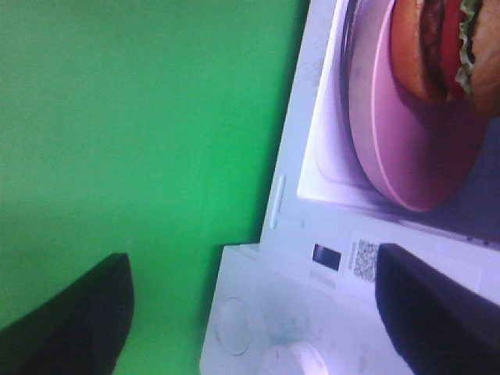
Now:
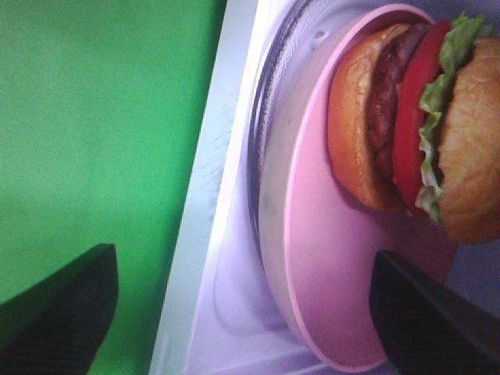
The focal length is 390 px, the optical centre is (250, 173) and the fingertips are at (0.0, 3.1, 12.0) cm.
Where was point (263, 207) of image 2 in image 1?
[355, 77]
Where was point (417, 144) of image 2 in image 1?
[458, 34]
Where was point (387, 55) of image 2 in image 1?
out of view
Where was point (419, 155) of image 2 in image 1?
[459, 42]
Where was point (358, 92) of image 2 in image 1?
[416, 6]
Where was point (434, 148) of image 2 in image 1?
[469, 39]
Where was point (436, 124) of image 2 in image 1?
[471, 20]
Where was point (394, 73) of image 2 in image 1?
out of view
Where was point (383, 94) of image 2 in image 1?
[435, 5]
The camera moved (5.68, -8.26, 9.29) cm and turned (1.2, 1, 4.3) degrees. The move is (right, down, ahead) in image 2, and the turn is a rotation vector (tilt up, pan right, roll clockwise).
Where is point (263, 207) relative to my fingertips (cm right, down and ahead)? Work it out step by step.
In image 1: (355, 77)
Lens distortion: small
Without the rotation = (355, 77) rotated by (-1.2, -1, -4.3) degrees = (340, 79)
Parallax in y = 79 − 207 = -128 px
Pixels from centre = 79 − 173 = -94 px
Depth = (focal length × move down − pixels from centre × move ahead) ÷ parallax = (390 × (-8.26) − (-94) × 9.29) ÷ (-128) = (-3221.4 − (-873.26)) ÷ (-128) = -2348.14 ÷ (-128) = 18.3 cm
Right of the camera = (x − centre x) × depth ÷ focal length = (263 − 250) × 18.3 ÷ 390 = 0.6 cm
Down from the camera = (y − centre y) × depth ÷ focal length = (207 − 173) × 18.3 ÷ 390 = 1.6 cm
Offset = (right, down, depth) − fingertips = (0.6, 1.6, 18.3) − (0.0, 3.1, 12.0) = (0.6, -1.5, 6.3) cm
Would the fingertips close on that exact spot? no
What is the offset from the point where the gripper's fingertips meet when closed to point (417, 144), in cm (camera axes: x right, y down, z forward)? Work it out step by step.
In image 1: (458, 34)
Lens distortion: small
Without the rotation = (458, 34) rotated by (-1.2, -1, -4.3) degrees = (437, 30)
Parallax in y = 30 − 144 = -114 px
Pixels from centre = 30 − 173 = -143 px
Depth = (focal length × move down − pixels from centre × move ahead) ÷ parallax = (390 × (-8.26) − (-143) × 9.29) ÷ (-114) = (-3221.4 − (-1328.47)) ÷ (-114) = -1892.93 ÷ (-114) = 16.6 cm
Right of the camera = (x − centre x) × depth ÷ focal length = (417 − 250) × 16.6 ÷ 390 = 7.1 cm
Down from the camera = (y − centre y) × depth ÷ focal length = (144 − 173) × 16.6 ÷ 390 = -1.2 cm
Offset = (right, down, depth) − fingertips = (7.1, -1.2, 16.6) − (0.0, 3.1, 12.0) = (7.1, -4.3, 4.6) cm
Would the fingertips close on that exact spot? no
